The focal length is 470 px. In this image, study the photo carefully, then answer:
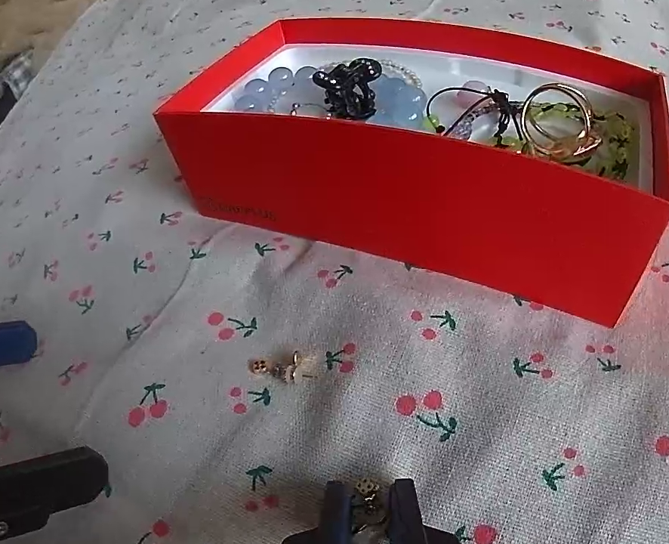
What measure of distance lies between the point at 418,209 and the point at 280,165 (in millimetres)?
49

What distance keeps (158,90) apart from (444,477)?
323mm

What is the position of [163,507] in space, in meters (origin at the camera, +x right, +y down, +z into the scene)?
(-0.052, 0.067, 0.118)

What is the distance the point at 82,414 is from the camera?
146 mm

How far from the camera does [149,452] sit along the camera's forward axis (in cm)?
13.2

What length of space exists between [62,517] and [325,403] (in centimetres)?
9.7

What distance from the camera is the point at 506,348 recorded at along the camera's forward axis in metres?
0.132

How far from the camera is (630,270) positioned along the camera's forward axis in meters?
0.114

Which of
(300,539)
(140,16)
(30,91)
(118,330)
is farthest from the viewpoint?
(30,91)

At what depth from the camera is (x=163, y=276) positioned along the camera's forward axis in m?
0.181

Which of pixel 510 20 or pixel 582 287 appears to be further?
pixel 510 20

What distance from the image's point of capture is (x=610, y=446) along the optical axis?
105 mm

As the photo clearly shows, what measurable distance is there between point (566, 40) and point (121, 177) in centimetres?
28.4

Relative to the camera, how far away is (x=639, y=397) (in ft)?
0.367

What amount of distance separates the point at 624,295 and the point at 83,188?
0.265m

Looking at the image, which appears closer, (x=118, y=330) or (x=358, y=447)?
(x=358, y=447)

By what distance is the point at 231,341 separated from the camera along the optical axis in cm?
15.6

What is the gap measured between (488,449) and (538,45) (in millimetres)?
157

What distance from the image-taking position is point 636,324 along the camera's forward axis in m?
0.130

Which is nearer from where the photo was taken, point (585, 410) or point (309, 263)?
point (585, 410)

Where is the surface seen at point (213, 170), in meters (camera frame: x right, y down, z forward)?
(-0.047, -0.041, 0.175)

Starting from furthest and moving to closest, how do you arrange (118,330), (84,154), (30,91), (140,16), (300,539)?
(30,91)
(140,16)
(84,154)
(118,330)
(300,539)

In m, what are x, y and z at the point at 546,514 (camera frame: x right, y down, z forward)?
(0.055, 0.060, 0.099)
